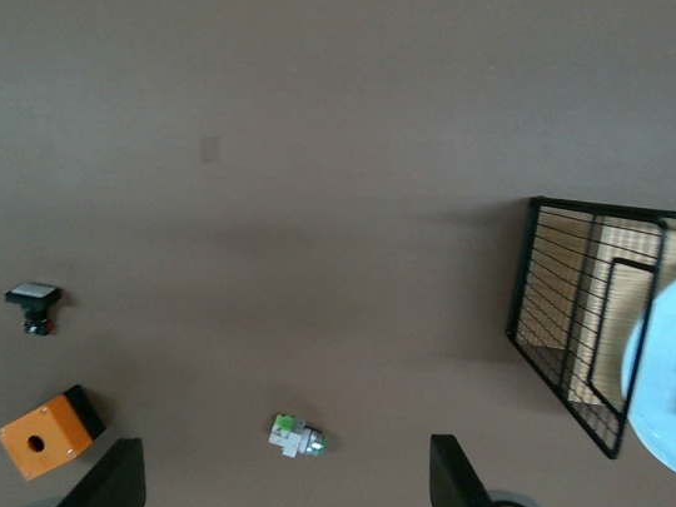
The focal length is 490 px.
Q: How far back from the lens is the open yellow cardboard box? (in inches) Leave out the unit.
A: not visible
